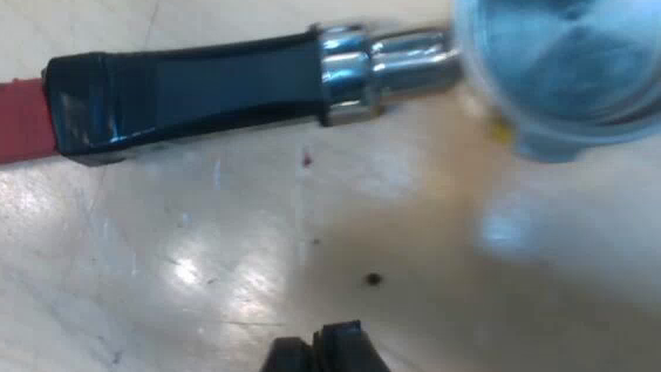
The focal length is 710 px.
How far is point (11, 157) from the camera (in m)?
0.191
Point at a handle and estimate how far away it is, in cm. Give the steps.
Position in the image: (116, 103)
Opposite edges: (51, 115), (321, 76)
Size in the image = sqrt((321 - 51)**2 + (115 - 76)**2) = 273 px
True size ~ 6.8 cm
Distance = focal length * true size / size in the image = 710 * 6.8 / 273 = 17.7 cm
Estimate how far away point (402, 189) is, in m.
0.196
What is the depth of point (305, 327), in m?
0.205
